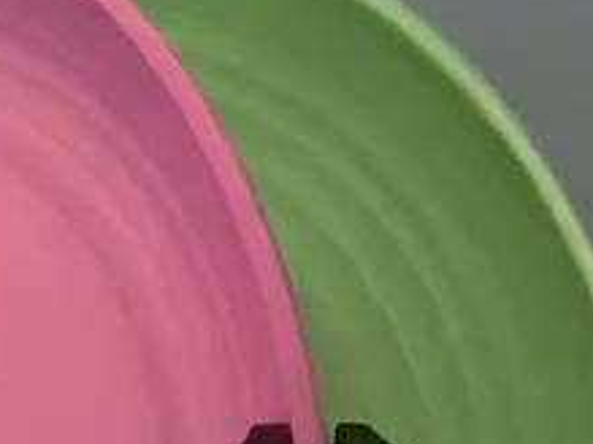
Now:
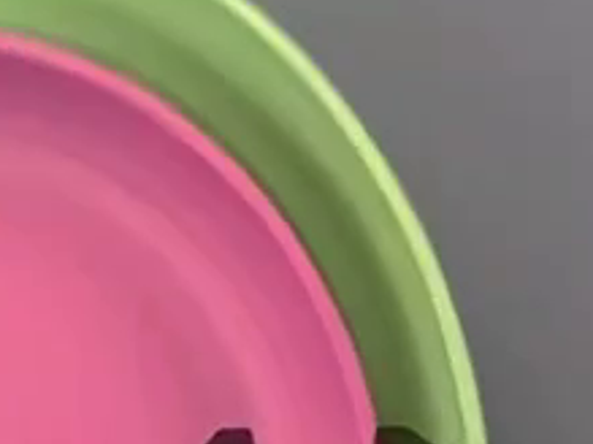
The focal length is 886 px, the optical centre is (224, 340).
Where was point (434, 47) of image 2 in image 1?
out of view
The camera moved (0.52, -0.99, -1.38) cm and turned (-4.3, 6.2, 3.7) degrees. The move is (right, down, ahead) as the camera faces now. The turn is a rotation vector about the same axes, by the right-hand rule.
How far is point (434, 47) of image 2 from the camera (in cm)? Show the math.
Match in image 1: out of view, so can't triangulate
Depth ~ 19.0 cm
